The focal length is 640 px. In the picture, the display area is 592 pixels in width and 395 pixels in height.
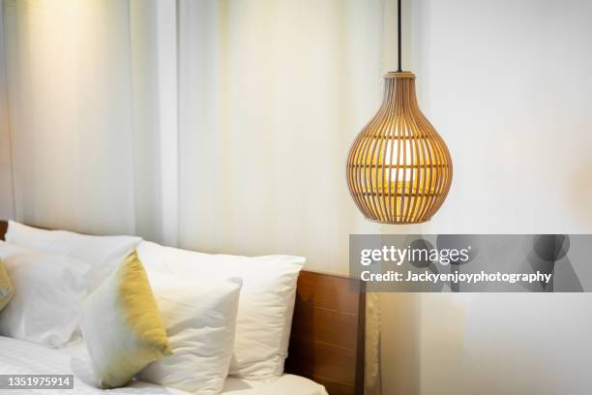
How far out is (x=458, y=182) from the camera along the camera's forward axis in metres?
2.18

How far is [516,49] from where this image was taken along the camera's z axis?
2039 mm

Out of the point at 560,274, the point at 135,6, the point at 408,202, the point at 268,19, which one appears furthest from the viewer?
the point at 135,6

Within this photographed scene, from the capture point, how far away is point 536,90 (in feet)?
6.61

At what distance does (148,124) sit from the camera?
2.97 meters

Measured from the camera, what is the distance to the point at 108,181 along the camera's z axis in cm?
313

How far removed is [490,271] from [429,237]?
0.24m

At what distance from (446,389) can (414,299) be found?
0.34m

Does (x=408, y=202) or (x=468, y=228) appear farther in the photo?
(x=468, y=228)

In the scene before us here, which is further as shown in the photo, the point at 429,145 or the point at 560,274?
the point at 560,274

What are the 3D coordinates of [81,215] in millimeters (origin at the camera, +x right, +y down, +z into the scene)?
(-1106, 92, 3285)

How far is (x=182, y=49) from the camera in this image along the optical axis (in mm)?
2766

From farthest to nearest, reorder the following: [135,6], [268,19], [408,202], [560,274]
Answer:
[135,6]
[268,19]
[560,274]
[408,202]

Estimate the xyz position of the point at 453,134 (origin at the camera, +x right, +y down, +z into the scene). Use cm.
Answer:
(54, -22, 218)

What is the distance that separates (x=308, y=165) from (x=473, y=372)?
956mm

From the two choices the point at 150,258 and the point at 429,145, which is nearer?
the point at 429,145

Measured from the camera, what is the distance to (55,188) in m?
3.39

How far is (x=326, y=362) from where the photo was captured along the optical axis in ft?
7.56

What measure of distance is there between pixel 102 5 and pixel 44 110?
695mm

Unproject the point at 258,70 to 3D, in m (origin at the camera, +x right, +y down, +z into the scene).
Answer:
(-0.15, -0.51, 2.54)

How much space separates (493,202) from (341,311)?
25.4 inches

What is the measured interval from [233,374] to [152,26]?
1622 millimetres

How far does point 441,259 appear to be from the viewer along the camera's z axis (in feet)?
7.42
